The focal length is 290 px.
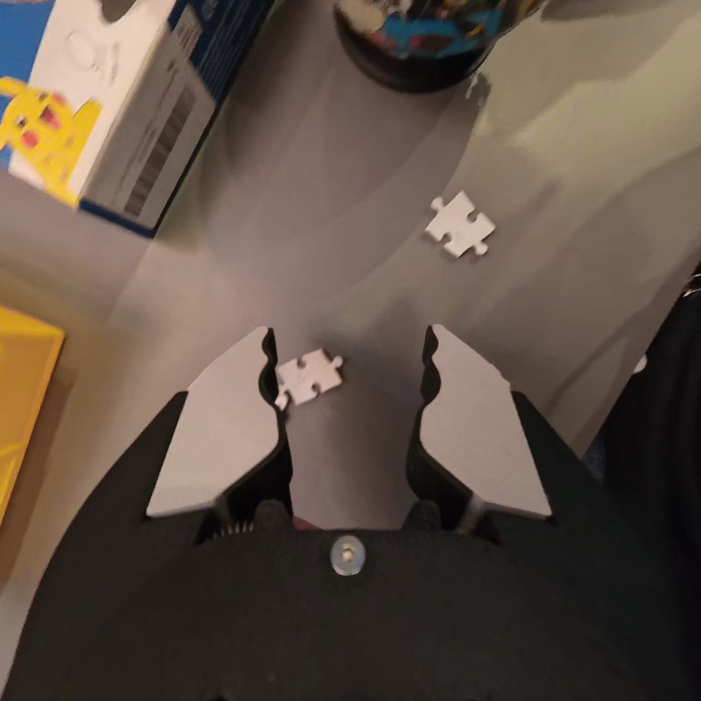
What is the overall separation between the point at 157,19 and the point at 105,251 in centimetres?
11.2

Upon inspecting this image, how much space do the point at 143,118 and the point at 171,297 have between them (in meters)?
0.084

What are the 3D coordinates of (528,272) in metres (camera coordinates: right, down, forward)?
(0.102, -0.045, 0.169)

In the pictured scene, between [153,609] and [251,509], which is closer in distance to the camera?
[153,609]

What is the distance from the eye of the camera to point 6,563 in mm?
185

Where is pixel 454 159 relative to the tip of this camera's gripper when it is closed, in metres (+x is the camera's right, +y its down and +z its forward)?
(0.058, -0.096, 0.022)

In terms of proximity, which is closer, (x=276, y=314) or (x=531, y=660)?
(x=531, y=660)

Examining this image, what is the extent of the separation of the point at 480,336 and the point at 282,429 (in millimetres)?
137

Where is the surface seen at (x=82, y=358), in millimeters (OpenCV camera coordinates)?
(-160, 5, 175)

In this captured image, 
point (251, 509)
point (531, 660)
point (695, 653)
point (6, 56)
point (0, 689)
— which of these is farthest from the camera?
point (0, 689)

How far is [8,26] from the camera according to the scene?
0.115m

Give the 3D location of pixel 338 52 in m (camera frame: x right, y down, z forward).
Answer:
(-0.006, -0.163, 0.161)

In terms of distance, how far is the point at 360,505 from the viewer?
0.181 metres

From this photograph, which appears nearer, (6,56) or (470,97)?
(6,56)

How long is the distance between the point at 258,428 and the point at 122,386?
0.151 m

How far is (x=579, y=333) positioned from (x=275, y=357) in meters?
0.172

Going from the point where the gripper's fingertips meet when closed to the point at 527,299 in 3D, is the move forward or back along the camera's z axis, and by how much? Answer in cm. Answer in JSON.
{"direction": "forward", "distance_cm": 2.7}

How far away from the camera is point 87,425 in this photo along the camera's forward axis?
0.178m

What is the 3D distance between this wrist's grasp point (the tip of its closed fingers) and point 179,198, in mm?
126

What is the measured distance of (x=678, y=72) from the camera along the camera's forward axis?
159mm

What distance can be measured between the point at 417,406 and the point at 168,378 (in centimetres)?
15.0

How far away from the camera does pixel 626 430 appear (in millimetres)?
176

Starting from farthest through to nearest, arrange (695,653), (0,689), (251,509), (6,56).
(0,689) → (695,653) → (6,56) → (251,509)

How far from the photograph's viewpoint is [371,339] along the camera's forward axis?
0.567 feet

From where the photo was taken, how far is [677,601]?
0.152 metres

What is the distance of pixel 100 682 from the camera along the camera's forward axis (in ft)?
0.122

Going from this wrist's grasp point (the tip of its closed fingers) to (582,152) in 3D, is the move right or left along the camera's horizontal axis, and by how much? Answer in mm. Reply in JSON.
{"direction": "right", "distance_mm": 129}
